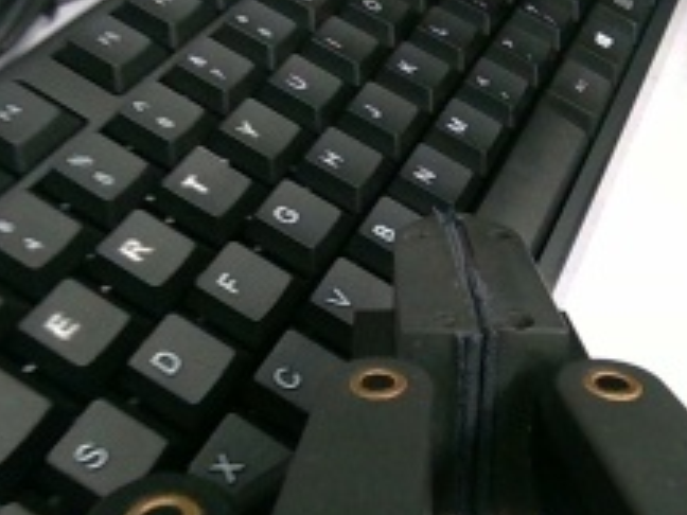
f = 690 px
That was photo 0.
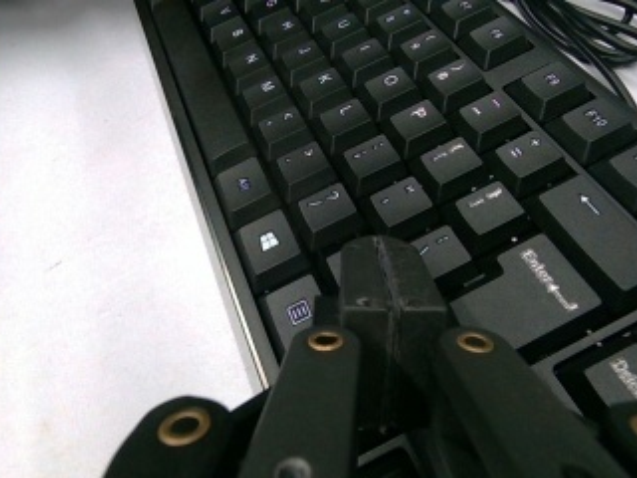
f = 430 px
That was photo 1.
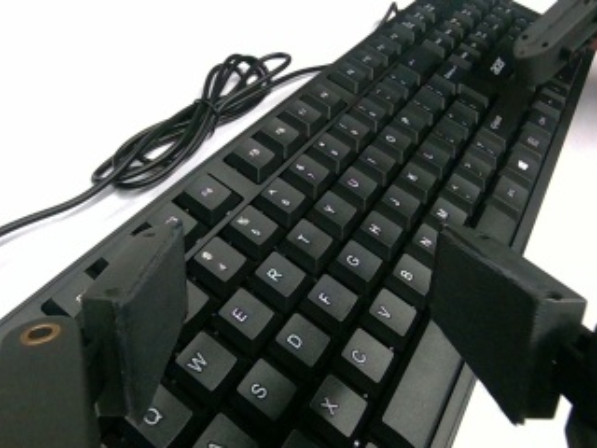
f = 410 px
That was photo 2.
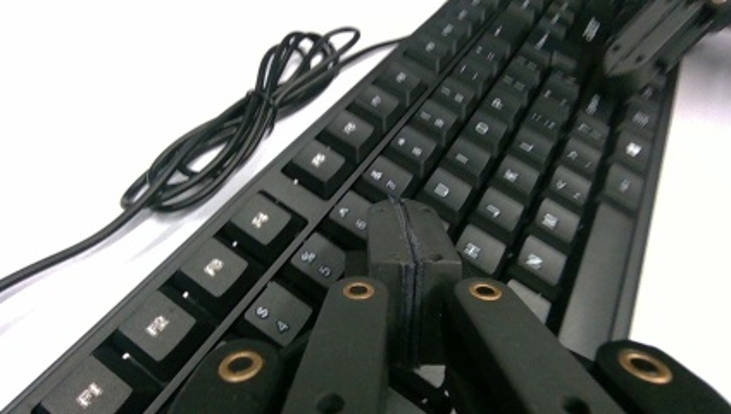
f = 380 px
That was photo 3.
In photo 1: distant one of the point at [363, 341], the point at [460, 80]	point at [460, 80]
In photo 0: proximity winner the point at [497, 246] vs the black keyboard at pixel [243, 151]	point at [497, 246]
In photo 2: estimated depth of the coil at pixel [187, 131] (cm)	18
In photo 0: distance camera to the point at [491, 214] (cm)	15
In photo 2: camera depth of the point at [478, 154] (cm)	20
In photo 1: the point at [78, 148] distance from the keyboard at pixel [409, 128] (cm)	15
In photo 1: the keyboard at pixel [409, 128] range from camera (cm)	13
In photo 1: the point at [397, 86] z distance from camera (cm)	14
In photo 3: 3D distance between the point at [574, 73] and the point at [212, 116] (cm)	17
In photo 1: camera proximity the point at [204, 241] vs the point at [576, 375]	point at [576, 375]
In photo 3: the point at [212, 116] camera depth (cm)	16
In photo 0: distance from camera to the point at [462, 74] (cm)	18
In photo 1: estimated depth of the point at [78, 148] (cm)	19
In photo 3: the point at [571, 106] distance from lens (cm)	17
